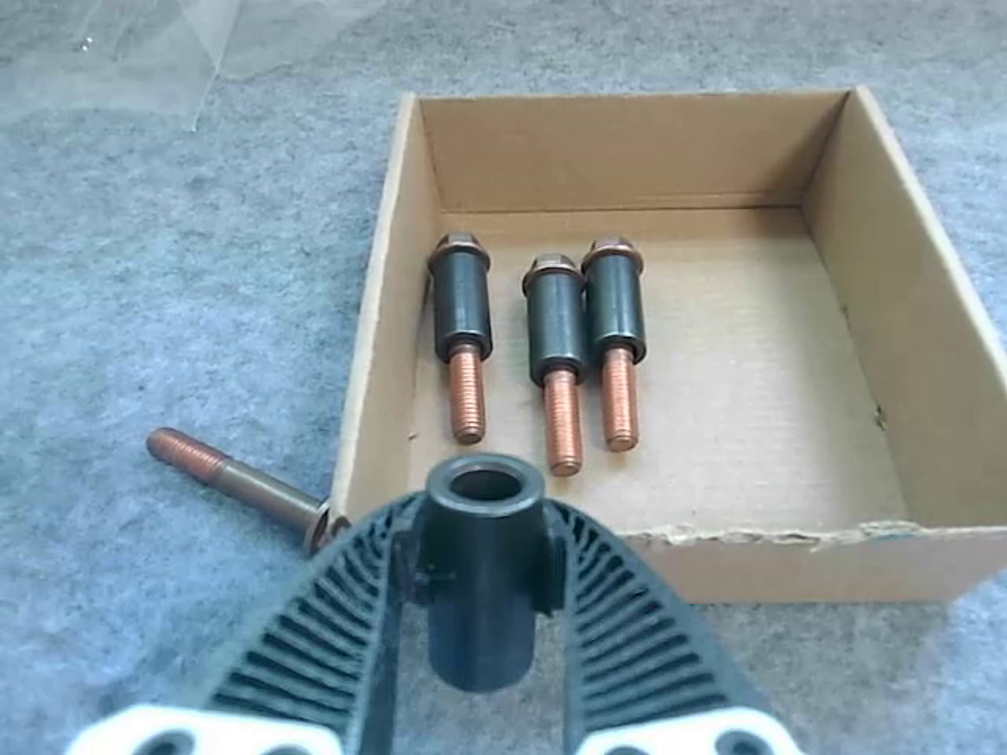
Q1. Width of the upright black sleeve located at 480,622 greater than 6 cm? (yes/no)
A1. no

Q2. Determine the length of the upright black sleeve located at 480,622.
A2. 4.1 cm

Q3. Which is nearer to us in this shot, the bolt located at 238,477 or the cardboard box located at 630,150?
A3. the bolt

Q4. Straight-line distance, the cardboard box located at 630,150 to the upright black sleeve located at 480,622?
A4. 18.2 cm

